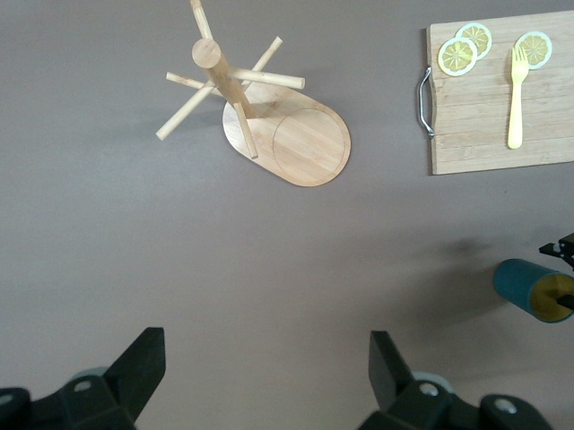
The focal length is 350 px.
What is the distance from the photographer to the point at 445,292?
2.043 ft

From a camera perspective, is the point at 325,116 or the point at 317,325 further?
the point at 317,325

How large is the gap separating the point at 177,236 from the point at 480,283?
54.5cm

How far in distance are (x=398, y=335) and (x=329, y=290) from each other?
154 millimetres

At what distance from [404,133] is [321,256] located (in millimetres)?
252

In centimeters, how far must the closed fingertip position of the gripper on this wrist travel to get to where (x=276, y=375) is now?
52.5

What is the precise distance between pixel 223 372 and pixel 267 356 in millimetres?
86

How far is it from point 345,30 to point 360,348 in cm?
55.0

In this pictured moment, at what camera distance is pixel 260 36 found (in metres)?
0.561

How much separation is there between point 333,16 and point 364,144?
21.2cm

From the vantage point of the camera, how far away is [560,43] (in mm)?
553

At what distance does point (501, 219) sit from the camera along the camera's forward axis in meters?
0.607

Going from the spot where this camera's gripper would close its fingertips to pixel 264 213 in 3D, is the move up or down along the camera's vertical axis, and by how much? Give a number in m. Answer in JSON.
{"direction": "up", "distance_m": 0.071}

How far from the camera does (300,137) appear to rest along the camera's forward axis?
573 millimetres

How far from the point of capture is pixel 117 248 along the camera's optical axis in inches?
23.68

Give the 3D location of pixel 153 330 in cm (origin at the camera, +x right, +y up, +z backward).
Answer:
(-5.7, -4.7, -14.5)

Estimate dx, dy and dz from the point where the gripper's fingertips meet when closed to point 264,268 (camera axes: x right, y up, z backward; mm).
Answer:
(-35, -25, -447)

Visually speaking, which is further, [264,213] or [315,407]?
[315,407]

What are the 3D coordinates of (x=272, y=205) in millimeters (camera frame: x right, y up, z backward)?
(-30, 23, -597)

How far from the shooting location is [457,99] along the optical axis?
0.562 metres

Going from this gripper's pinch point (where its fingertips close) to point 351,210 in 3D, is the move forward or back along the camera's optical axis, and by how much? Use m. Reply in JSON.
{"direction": "forward", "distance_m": 0.436}

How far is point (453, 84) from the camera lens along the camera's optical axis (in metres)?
0.558

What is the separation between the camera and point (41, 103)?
22.38 inches

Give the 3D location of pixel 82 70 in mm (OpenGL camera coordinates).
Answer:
(-338, 243, -563)
